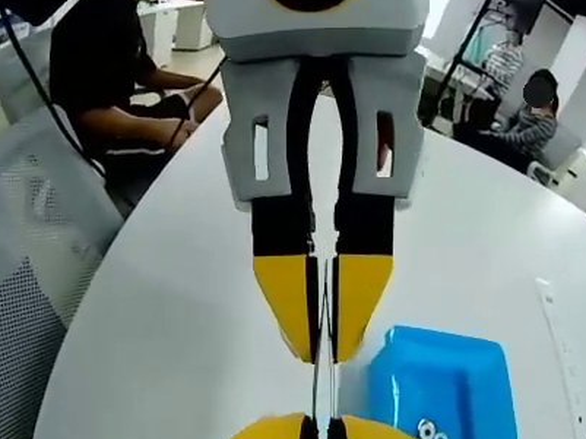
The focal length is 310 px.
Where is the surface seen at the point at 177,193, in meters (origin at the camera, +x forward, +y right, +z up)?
(0.359, -0.140, 0.035)

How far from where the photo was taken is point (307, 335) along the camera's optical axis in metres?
0.114

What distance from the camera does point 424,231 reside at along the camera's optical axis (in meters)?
0.393

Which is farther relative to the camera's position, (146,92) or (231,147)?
(146,92)

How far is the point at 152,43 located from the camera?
2561mm

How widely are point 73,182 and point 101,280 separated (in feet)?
0.339

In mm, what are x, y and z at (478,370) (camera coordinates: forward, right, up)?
(226, 174, -137)

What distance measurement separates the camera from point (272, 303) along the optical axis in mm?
115

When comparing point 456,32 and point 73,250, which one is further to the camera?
point 456,32

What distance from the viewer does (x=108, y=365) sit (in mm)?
199

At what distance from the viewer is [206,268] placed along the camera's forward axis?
11.31 inches

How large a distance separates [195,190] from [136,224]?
0.278 ft

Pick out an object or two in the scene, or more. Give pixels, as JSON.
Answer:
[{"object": "tweezers", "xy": [320, 385]}]

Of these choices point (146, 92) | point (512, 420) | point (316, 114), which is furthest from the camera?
point (146, 92)

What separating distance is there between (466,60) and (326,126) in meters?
1.503

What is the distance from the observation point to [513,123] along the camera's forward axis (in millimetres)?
1671

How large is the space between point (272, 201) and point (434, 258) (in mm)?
308

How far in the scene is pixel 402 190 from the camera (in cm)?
11.1
